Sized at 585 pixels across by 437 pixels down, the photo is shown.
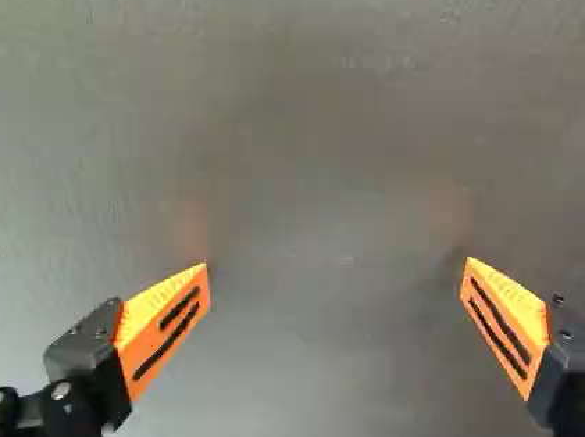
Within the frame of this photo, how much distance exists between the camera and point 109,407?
4.32 inches

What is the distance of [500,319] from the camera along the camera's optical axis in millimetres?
139

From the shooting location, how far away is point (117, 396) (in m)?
0.124

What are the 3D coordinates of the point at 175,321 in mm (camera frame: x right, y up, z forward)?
(-52, -46, 163)

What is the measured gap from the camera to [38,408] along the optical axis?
4.54 inches

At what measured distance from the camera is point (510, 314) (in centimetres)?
13.0

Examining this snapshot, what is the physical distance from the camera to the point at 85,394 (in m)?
0.113

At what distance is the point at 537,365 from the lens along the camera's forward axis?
0.114 m

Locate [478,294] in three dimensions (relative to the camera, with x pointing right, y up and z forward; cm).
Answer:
(9.3, -3.8, 15.9)

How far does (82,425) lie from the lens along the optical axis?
104mm

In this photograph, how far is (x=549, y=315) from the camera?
0.112 metres
